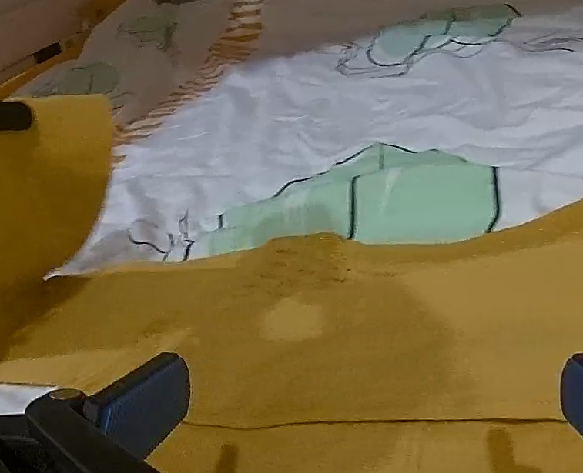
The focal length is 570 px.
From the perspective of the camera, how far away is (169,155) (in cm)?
65.8

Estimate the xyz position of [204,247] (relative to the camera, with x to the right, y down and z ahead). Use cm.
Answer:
(-6.7, 0.8, 44.3)

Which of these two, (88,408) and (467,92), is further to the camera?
(467,92)

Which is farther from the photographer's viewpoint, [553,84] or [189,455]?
[553,84]

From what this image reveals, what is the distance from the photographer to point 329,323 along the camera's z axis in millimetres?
297

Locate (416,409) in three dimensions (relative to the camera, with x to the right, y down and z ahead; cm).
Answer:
(4.9, 7.1, 22.3)

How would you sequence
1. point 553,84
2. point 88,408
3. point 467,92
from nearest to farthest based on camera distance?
point 88,408, point 553,84, point 467,92

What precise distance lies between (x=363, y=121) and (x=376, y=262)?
26.3 cm

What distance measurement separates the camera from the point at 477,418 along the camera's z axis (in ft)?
0.68

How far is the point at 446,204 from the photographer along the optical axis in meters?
0.35

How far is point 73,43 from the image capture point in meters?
1.23

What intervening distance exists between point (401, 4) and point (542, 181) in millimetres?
705

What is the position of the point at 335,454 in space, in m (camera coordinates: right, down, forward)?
(0.016, 0.088, 0.221)

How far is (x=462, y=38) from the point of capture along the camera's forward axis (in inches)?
25.71

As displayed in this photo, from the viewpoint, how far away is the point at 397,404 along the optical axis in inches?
9.07

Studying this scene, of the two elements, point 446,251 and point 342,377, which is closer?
point 342,377

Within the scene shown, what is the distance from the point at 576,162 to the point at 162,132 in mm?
544

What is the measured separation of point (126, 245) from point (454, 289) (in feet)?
1.02

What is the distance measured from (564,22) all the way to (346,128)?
0.33 meters

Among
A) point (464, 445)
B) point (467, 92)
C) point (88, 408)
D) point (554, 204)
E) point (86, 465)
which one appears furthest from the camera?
point (467, 92)

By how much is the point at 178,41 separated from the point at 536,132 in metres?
0.86

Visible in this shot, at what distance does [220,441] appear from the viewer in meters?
0.25

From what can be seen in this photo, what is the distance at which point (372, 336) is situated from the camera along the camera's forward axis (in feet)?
0.90
